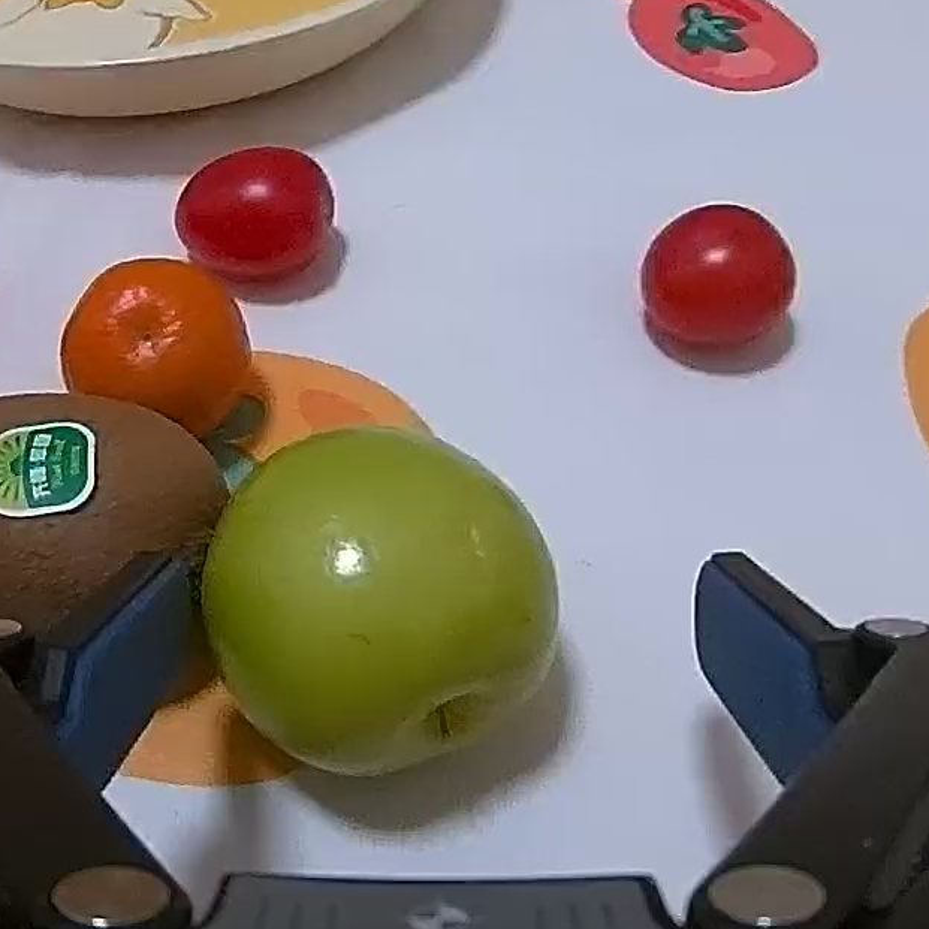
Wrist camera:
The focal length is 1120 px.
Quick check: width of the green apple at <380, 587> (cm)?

4.5 cm

